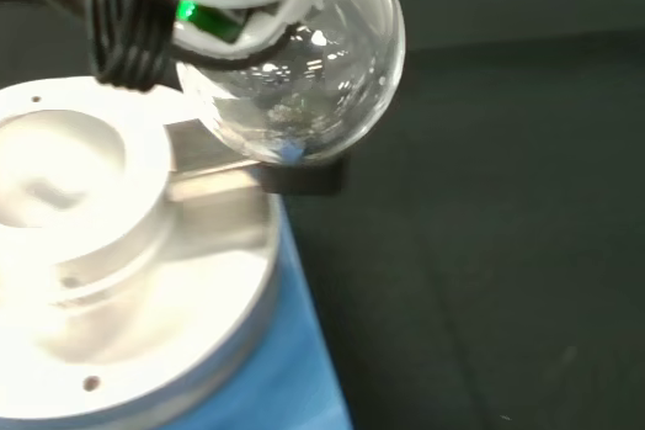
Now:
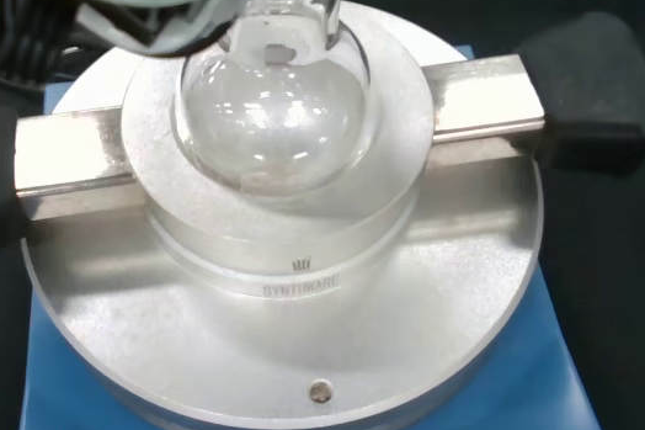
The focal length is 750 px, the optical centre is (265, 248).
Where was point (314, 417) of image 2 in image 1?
[86, 403]
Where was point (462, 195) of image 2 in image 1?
[216, 219]
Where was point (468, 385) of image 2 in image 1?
[241, 375]
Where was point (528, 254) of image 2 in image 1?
[265, 260]
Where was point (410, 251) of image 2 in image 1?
[171, 268]
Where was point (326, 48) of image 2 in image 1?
moved
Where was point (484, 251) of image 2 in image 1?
[230, 261]
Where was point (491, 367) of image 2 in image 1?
[260, 359]
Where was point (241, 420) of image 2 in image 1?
[25, 412]
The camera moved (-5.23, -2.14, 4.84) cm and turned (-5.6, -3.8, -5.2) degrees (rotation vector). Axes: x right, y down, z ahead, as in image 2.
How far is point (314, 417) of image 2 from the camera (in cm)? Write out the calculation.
Match in image 1: (86, 403)
Lens distortion: small
With the camera's turn undone = (86, 403) rotated by (5.6, 3.8, 5.2) degrees = (130, 312)
Shift in x = 130 − 314 = -184 px
Pixels from centre = 130 − 265 = -135 px
Depth = (focal length × move right − pixels from centre × move ahead) / shift = (750 × (-5.23) − (-135) × 4.84) / (-184) = (-3922.5 − (-653.4)) / (-184) = -3269.1 / (-184) = 17.8 cm
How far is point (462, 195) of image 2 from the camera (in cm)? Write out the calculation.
Match in image 1: (216, 219)
Lens distortion: small
With the camera's turn undone = (216, 219) rotated by (5.6, 3.8, 5.2) degrees = (272, 143)
Shift in x = 272 − 462 = -190 px
Pixels from centre = 272 − 265 = 7 px
Depth = (focal length × move right − pixels from centre × move ahead) / shift = (750 × (-5.23) − 7 × 4.84) / (-190) = (-3922.5 − 33.88) / (-190) = -3956.38 / (-190) = 20.8 cm
